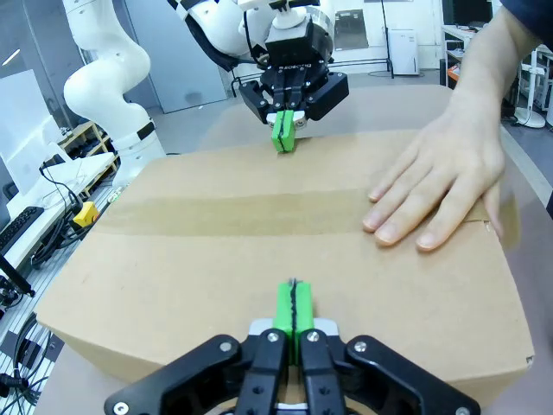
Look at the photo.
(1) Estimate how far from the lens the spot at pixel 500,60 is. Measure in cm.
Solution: Around 24.0 centimeters.
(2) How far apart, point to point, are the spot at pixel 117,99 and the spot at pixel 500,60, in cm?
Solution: That's roughly 69.0 centimeters.
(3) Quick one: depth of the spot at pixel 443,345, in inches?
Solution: The depth is 4.6 inches.
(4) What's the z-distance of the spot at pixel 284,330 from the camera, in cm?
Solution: Close to 11.5 centimeters.
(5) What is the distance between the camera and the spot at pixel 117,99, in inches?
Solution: Roughly 22.9 inches from the viewpoint.
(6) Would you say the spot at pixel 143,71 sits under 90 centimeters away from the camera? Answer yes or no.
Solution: yes
